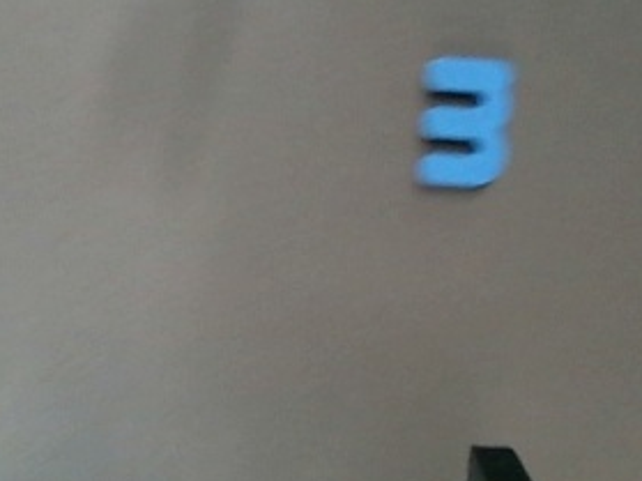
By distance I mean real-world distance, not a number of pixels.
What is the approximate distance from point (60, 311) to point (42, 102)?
0.063 meters

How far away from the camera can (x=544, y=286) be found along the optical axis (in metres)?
0.277

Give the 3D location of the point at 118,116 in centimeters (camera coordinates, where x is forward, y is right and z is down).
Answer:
(25.8, -6.0, -3.7)

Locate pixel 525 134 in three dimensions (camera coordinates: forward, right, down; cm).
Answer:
(26.9, 6.1, -3.2)

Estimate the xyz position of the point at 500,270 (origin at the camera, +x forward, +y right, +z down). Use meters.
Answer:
(0.275, 0.054, 0.008)

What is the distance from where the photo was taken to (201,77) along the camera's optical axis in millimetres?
258

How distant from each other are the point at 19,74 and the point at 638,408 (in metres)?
0.213

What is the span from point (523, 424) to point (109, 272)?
13.4cm

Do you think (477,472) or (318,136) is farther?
(318,136)

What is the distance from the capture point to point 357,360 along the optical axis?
275mm

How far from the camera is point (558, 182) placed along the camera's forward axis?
272mm

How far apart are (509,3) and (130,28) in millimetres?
112

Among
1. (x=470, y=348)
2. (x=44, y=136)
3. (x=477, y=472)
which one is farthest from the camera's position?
(x=470, y=348)

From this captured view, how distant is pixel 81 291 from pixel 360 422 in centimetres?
9.3

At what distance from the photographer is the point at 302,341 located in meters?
0.273

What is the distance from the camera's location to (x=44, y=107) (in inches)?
10.05

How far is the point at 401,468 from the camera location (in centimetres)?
28.2

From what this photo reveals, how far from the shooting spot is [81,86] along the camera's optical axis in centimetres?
25.5

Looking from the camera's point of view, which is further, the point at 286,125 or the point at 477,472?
the point at 286,125

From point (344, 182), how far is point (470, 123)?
41mm

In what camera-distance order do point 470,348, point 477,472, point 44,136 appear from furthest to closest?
point 470,348
point 44,136
point 477,472

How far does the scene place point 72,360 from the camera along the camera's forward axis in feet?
0.878
